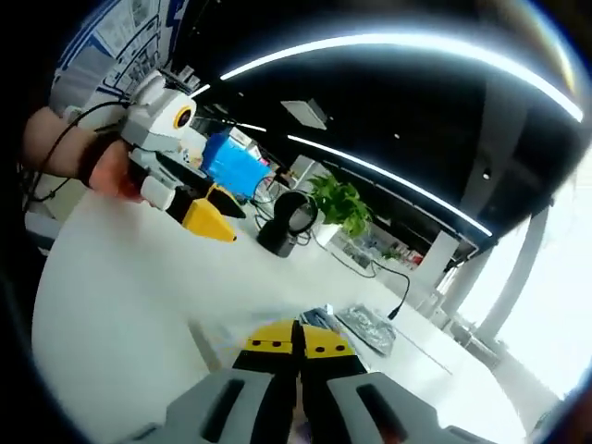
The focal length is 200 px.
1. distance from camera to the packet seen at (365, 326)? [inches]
Its depth is about 12.4in.
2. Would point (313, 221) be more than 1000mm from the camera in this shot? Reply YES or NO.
NO
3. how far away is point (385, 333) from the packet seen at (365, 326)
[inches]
I get 2.3in.
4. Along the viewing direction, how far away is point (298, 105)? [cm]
355.7cm, roughly.
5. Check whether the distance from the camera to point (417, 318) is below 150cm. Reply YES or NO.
YES
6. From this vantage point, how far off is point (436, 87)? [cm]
143.9cm, roughly.
